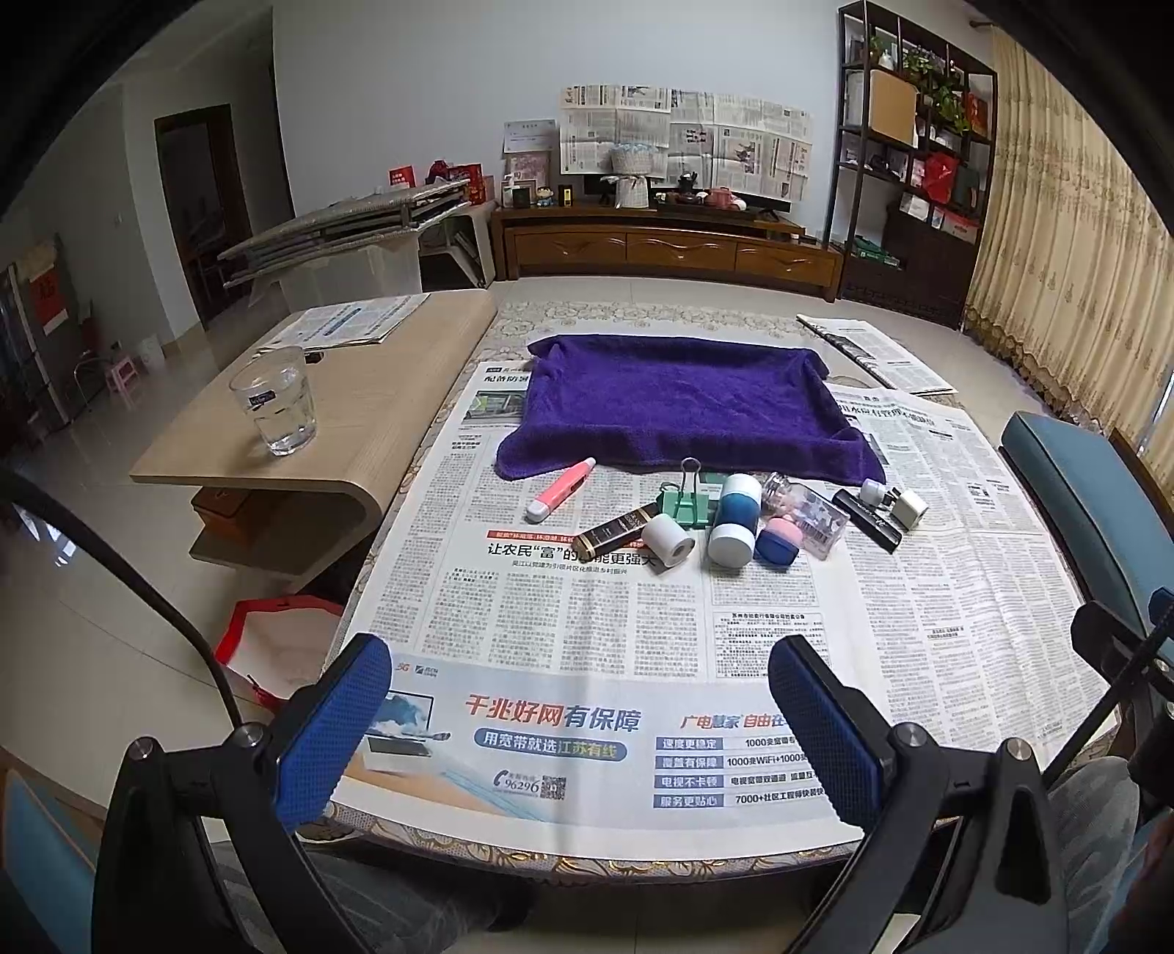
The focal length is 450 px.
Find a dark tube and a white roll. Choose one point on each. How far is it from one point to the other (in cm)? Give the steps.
Dark tube: at (612, 530), depth ≈ 35.5 cm
White roll: at (667, 541), depth ≈ 32.7 cm
Difference in the image plane ≈ 3.9 cm
Depth difference = 35.5 − 32.7 = 2.8 cm
Distance = √(difference in the image plane² + depth difference²) = √(3.9² + 2.8²) = 4.8 cm
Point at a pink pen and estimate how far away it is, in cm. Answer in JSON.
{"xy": [561, 490], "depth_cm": 38.7}
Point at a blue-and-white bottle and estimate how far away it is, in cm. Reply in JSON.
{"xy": [733, 517], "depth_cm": 33.2}
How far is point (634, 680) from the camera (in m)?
0.278
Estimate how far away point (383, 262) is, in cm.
128.5
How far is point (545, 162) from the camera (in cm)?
193.9
